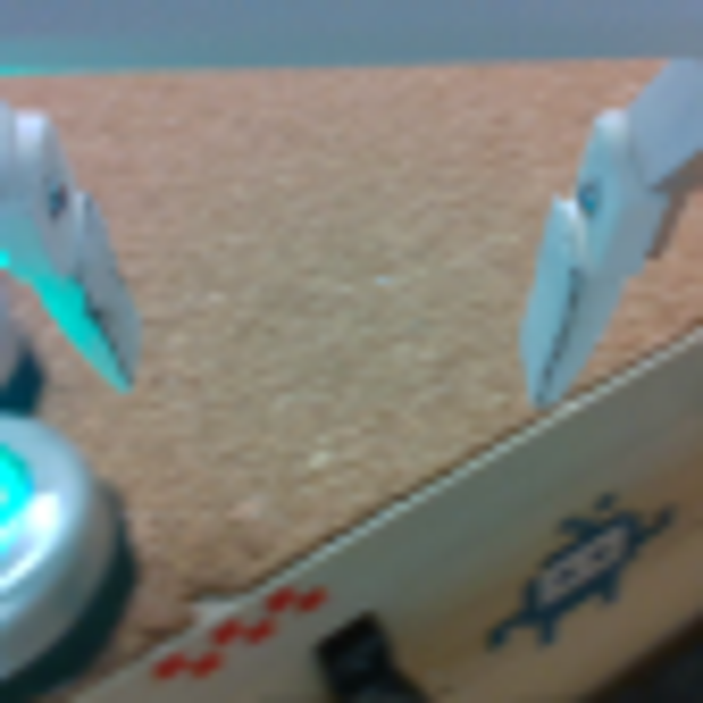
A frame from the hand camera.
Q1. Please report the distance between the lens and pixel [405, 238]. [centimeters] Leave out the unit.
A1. 31.5

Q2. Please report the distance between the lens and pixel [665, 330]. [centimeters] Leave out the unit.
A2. 26.7

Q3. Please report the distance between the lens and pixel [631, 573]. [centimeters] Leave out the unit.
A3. 34.2

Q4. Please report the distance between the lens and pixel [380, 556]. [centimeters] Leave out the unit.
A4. 24.4

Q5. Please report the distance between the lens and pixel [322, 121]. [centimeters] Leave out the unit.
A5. 37.9

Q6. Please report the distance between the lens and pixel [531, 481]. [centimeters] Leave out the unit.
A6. 26.4

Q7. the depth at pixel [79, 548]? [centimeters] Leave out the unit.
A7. 20.2

